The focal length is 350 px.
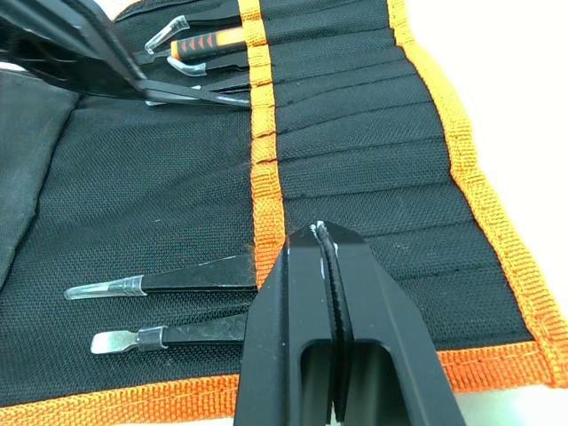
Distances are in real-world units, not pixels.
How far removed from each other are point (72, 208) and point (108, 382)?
7.3cm

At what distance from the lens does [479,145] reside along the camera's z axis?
12.0 cm

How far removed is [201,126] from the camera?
5.75 inches

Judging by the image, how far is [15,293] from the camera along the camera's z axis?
0.367 ft

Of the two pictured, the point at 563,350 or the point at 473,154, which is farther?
the point at 473,154

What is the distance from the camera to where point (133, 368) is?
0.10m

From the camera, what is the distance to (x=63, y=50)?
0.379 ft

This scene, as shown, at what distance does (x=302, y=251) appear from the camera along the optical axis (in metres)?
0.07

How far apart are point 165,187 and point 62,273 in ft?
0.14

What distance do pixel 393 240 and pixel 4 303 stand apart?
0.412 ft

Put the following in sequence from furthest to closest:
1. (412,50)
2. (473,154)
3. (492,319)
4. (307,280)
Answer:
(412,50)
(473,154)
(492,319)
(307,280)

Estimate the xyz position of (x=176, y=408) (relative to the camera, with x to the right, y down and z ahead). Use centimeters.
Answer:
(-2.7, 5.1, 8.7)

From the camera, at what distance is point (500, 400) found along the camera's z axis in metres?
0.08

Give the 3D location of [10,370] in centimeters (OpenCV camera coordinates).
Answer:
(-8.4, 4.9, 10.4)

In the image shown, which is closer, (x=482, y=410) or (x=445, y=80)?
(x=482, y=410)

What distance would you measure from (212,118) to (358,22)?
0.09 meters

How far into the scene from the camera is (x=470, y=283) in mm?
93

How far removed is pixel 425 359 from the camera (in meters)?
0.06

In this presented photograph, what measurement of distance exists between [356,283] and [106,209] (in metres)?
0.11

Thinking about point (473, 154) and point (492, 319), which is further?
point (473, 154)

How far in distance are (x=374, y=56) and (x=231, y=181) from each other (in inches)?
3.62

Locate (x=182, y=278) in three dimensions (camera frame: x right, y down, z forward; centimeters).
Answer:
(-3.0, 2.0, 10.4)

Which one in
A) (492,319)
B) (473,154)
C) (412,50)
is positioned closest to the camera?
(492,319)
